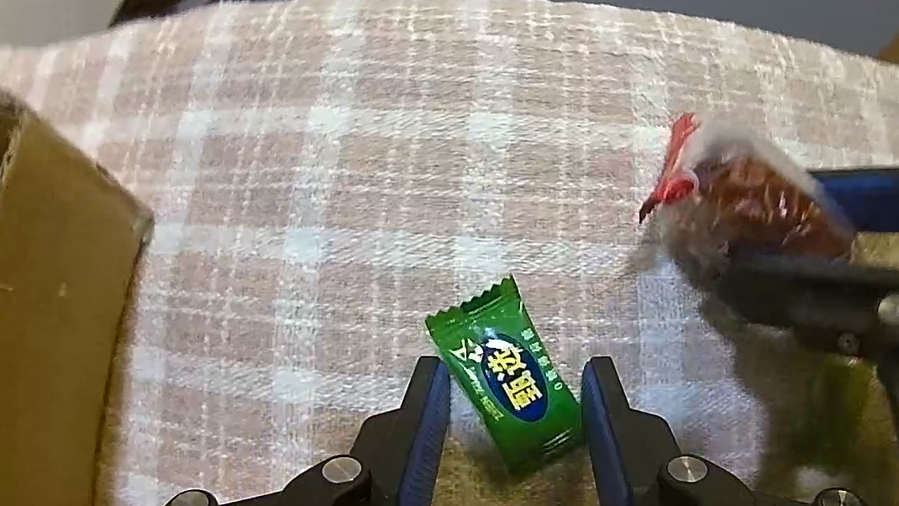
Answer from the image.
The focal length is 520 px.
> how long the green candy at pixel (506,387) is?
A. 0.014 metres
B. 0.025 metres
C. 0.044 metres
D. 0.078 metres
C.
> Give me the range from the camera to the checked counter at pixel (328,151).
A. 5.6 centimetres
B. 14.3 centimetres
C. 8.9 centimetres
B.
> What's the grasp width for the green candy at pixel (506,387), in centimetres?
2.2 centimetres
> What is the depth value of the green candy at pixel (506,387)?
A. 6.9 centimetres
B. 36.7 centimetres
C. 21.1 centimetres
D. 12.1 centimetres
D.
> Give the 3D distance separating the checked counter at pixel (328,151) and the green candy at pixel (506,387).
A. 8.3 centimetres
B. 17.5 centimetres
A.
